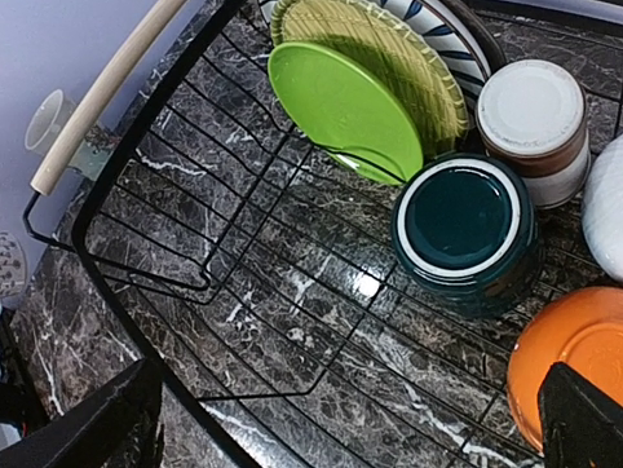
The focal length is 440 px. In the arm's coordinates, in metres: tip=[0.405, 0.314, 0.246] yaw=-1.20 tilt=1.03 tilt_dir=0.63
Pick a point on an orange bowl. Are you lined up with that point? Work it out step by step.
Orange bowl: at (608, 332)
Going straight down, the gripper lands at: (484, 393)
Offset right in the image ≈ 0.081 m
Offset up in the image ≈ 0.022 m
Image right, in the arm's axes = (cos(yaw), sin(yaw)) = (cos(-1.20), sin(-1.20)) = (0.362, -0.932)
Image up, in the arm's axes = (-sin(yaw), cos(yaw)) = (0.932, 0.362)
Move = offset right × image right + offset up × image up = 0.081 × (0.362, -0.932) + 0.022 × (0.932, 0.362) = (0.050, -0.068) m
Goal = tip + move = (0.405, 0.314) + (0.050, -0.068) = (0.455, 0.246) m
Distance to move = √(0.050² + (-0.068)²) = 0.084 m
Lined up (within 0.02 m)? 0.084 ≥ 0.02, so no
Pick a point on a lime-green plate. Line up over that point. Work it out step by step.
Lime-green plate: at (352, 117)
Going straight down, the gripper lands at: (484, 393)
Offset right in the image ≈ -0.073 m
Offset up in the image ≈ 0.217 m
Image right, in the arm's axes = (cos(yaw), sin(yaw)) = (cos(-1.20), sin(-1.20)) = (0.362, -0.932)
Image up, in the arm's axes = (-sin(yaw), cos(yaw)) = (0.932, 0.362)
Move = offset right × image right + offset up × image up = -0.073 × (0.362, -0.932) + 0.217 × (0.932, 0.362) = (0.176, 0.147) m
Goal = tip + move = (0.405, 0.314) + (0.176, 0.147) = (0.581, 0.461) m
Distance to move = √(0.176² + 0.147²) = 0.229 m
Lined up before moving (within 0.02 m)? 0.229 ≥ 0.02, so no
